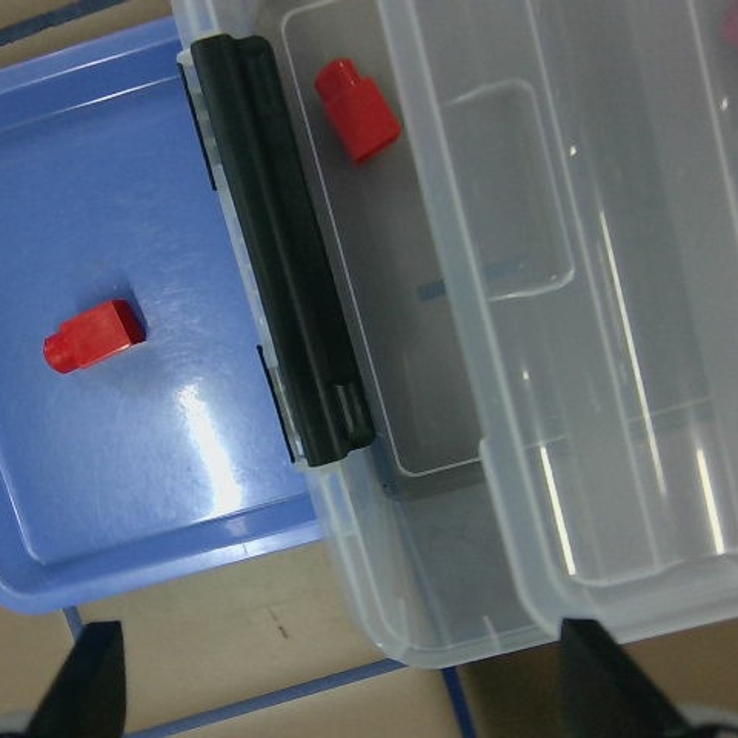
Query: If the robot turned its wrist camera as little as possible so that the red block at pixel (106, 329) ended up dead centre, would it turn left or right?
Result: left
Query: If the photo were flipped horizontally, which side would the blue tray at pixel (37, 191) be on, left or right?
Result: right
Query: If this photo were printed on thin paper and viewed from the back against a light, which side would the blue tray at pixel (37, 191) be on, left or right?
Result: right
